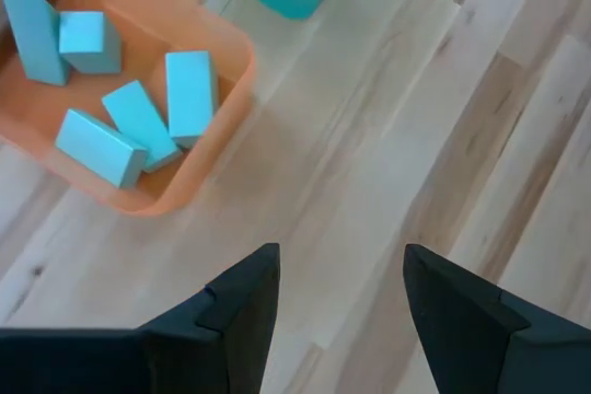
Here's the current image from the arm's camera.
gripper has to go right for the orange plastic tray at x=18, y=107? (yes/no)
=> no
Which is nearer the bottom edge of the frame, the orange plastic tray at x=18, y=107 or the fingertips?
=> The fingertips are closer to the bottom edge than the orange plastic tray at x=18, y=107.
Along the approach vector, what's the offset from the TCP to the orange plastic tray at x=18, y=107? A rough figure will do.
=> Looks like 7 in.
